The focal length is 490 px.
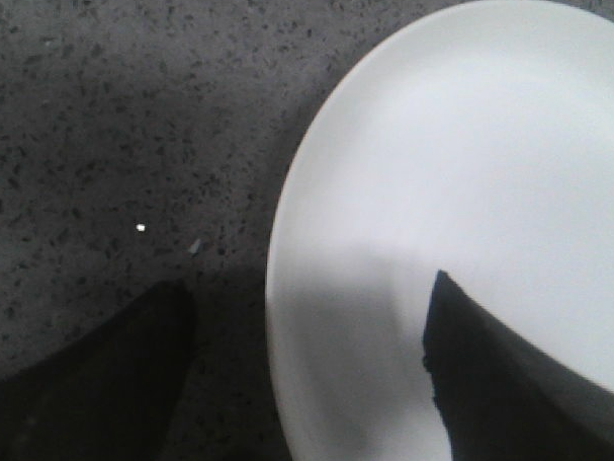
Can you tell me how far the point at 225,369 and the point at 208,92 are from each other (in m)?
0.078

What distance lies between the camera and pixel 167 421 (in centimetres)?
11.1

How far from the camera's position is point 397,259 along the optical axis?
0.156m

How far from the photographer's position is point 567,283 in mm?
172

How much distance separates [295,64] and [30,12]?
0.244 ft

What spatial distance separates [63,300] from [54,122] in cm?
4.7

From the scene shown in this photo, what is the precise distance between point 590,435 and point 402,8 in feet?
0.477

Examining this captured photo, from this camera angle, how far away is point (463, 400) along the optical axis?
9.9 cm

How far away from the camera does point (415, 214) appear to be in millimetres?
159

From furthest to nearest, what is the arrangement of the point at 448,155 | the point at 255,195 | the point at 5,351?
the point at 448,155 → the point at 255,195 → the point at 5,351

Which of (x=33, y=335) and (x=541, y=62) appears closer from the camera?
(x=33, y=335)

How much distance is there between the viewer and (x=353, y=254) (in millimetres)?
151

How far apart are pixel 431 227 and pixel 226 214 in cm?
6.6

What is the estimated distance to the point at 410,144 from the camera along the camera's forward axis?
0.162 meters

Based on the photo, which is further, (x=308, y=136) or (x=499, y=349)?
(x=308, y=136)

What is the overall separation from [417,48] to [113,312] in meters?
0.114

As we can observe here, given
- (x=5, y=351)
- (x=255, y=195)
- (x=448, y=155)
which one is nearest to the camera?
(x=5, y=351)

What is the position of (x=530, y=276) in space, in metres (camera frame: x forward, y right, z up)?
(0.169, 0.075, -0.015)

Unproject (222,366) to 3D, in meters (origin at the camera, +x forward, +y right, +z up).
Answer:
(0.136, -0.023, -0.036)

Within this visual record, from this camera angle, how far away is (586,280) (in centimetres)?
17.5

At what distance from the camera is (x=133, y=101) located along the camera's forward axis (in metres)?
0.138

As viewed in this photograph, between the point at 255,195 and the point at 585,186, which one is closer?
the point at 255,195

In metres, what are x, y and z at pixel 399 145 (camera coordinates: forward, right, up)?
(0.161, 0.030, 0.028)
